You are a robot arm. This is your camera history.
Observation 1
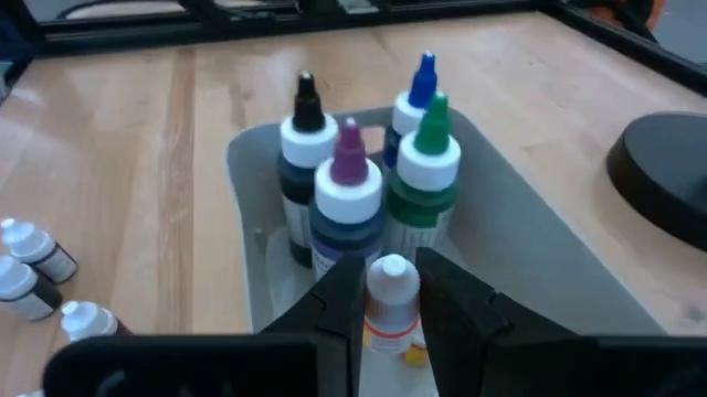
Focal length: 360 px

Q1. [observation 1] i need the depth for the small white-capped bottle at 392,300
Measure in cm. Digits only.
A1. 9.3

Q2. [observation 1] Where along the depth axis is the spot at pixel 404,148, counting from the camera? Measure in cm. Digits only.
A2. 15.7

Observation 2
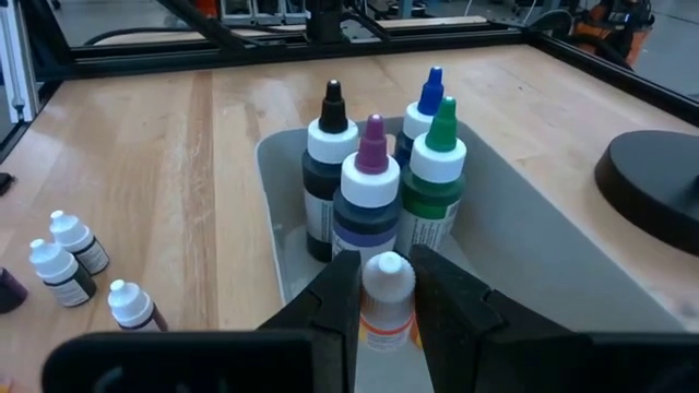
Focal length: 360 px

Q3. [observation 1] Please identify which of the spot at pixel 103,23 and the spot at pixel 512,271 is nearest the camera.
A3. spot at pixel 512,271

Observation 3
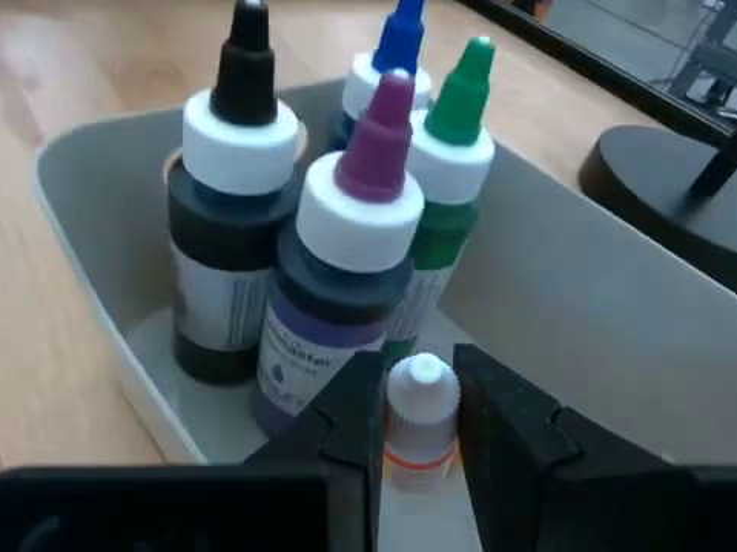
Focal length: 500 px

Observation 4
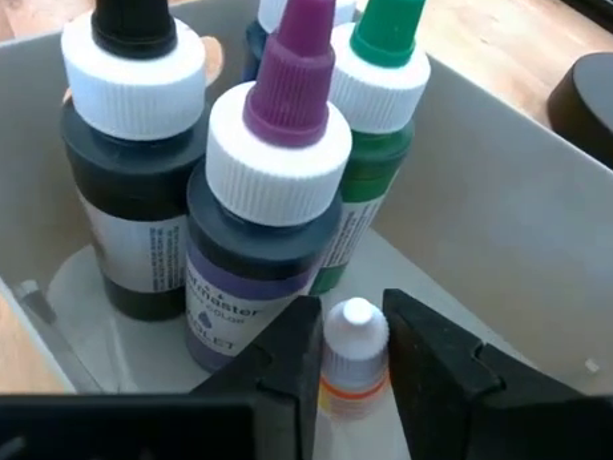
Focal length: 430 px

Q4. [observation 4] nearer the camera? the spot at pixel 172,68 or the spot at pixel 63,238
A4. spot at pixel 172,68

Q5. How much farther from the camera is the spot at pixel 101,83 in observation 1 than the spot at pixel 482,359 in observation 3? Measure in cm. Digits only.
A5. 29.2

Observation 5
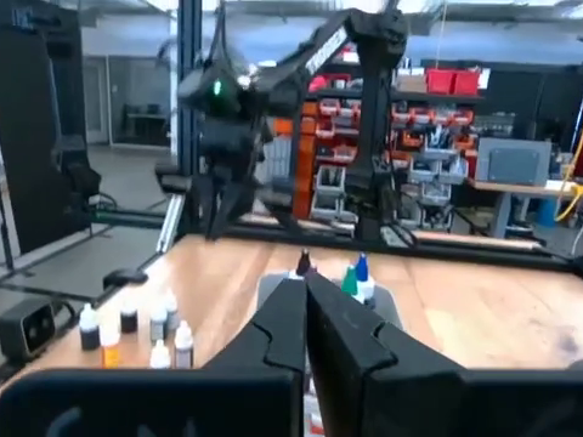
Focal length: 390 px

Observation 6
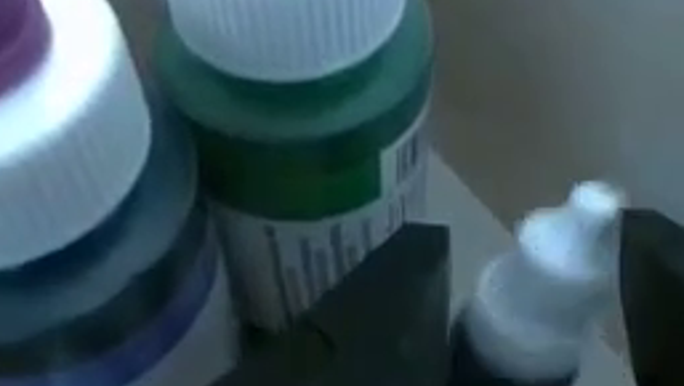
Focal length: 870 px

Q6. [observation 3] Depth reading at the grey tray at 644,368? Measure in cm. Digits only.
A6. 16.0

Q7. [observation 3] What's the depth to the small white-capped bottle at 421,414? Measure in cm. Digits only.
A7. 9.2

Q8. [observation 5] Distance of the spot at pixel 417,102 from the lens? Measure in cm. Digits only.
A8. 220.3

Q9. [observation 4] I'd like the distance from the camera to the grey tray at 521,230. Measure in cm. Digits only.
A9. 14.7

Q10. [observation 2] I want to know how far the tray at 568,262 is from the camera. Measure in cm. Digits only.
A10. 16.8

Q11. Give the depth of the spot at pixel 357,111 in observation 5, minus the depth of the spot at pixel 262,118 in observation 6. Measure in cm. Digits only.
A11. 220.1

